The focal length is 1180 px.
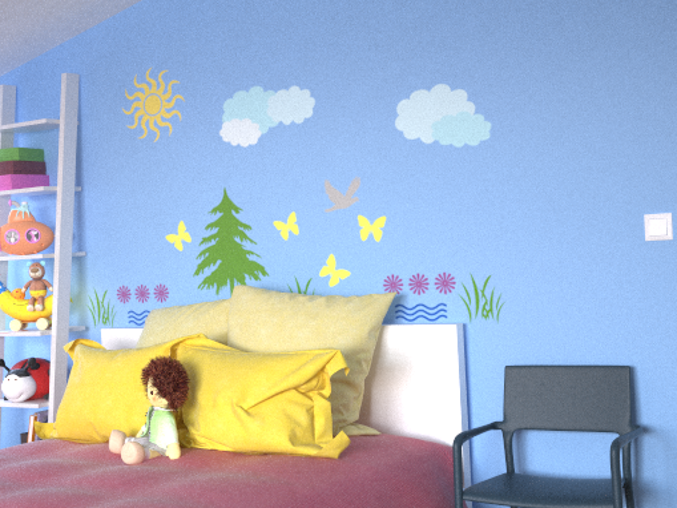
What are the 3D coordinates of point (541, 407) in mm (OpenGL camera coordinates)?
(635, -485, -3779)

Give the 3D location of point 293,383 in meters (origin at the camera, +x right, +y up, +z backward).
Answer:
(-0.14, -0.39, -3.56)

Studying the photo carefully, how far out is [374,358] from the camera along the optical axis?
4064mm

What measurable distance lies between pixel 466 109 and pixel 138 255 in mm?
1485

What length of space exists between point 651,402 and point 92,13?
100 inches

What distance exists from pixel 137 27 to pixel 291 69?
75 cm

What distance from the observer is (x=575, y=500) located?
340 centimetres

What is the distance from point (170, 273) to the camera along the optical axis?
4.59m

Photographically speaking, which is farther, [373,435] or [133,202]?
[133,202]

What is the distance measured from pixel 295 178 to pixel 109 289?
100 centimetres

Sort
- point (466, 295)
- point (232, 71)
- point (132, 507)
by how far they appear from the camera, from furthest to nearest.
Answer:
1. point (232, 71)
2. point (466, 295)
3. point (132, 507)

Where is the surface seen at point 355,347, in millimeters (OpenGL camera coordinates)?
(55, -309, -3887)

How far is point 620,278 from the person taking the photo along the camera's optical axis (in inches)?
147

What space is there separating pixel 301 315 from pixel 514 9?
1196 mm

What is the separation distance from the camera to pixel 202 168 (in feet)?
14.8

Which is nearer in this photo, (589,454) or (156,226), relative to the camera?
(589,454)

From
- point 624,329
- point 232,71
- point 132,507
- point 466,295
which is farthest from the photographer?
point 232,71

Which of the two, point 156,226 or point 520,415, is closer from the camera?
point 520,415

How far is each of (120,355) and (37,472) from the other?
0.65 meters

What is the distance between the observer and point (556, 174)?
150 inches

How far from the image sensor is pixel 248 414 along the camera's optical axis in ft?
11.6

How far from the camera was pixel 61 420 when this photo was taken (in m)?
3.98

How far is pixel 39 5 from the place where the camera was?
172 inches
